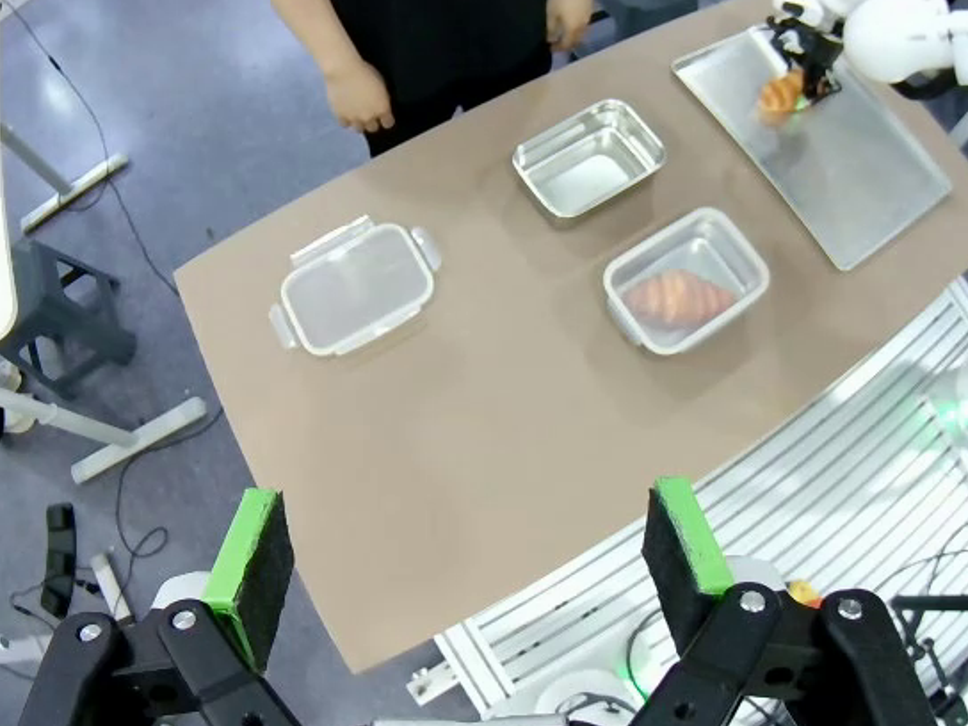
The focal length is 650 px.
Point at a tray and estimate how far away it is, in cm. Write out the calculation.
Pixel: (573, 168)
Endpoints: (566, 120), (611, 196)
Apparent span = √((611 - 566)² + (196 - 120)²) = 88 px
True span ≈ 12.1 cm
Distance = focal length · true span / apparent span = 650 · 12.1 / 88 = 89.4 cm
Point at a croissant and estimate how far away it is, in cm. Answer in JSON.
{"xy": [677, 298], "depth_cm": 78.6}
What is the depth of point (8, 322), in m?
0.867
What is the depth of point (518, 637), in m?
0.799
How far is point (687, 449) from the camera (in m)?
0.733
